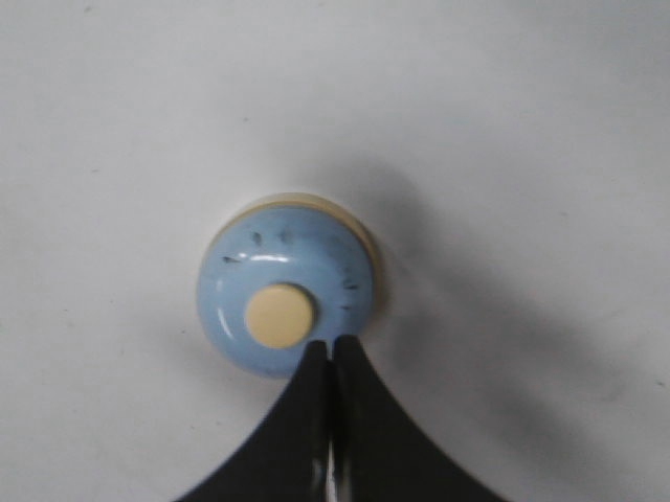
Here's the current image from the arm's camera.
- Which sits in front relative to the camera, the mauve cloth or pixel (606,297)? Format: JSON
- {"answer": null}
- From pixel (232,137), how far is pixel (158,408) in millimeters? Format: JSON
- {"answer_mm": 107}
